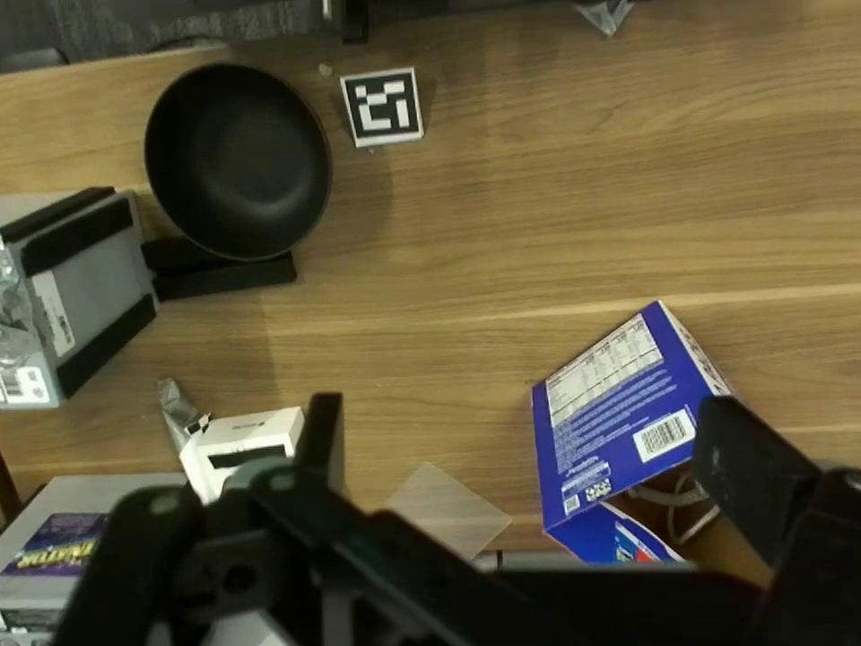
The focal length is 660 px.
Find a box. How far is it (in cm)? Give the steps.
Pixel: (615, 402)
Endpoints: (539, 487), (697, 344)
Size in the image = sqrt((697 - 539)^2 + (487 - 344)^2) = 213 px
Real size ≈ 19.0 cm
Distance from the camera = focal length * real size / size in the image = 660 * 19.0 / 213 = 58.9 cm
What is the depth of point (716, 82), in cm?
57.9
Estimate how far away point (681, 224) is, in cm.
63.5
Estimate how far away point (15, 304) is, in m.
0.51
